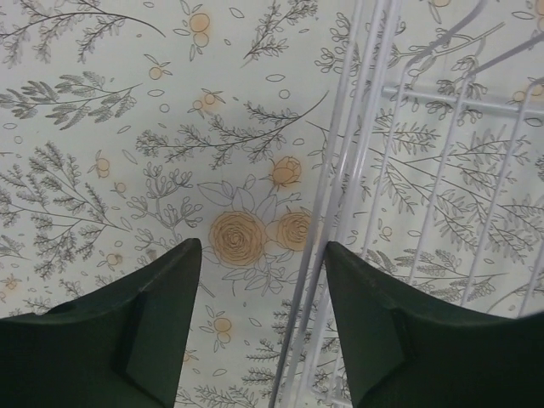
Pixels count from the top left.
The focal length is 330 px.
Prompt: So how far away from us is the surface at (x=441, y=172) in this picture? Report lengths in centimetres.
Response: 19.7 centimetres.

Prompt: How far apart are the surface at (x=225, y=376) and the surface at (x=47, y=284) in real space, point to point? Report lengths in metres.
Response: 0.157 metres.

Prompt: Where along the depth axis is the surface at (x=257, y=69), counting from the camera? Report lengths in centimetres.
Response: 20.5 centimetres.

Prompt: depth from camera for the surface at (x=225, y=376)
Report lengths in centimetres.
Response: 24.7 centimetres.

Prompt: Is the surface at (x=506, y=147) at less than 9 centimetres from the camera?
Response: No.

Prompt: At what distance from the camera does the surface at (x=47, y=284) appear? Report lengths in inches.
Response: 10.2 inches.

